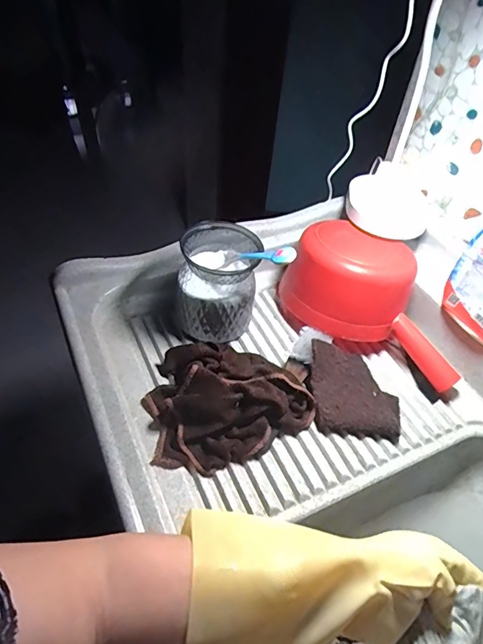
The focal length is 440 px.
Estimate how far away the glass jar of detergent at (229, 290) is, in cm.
57.7
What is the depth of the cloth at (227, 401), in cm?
50.7
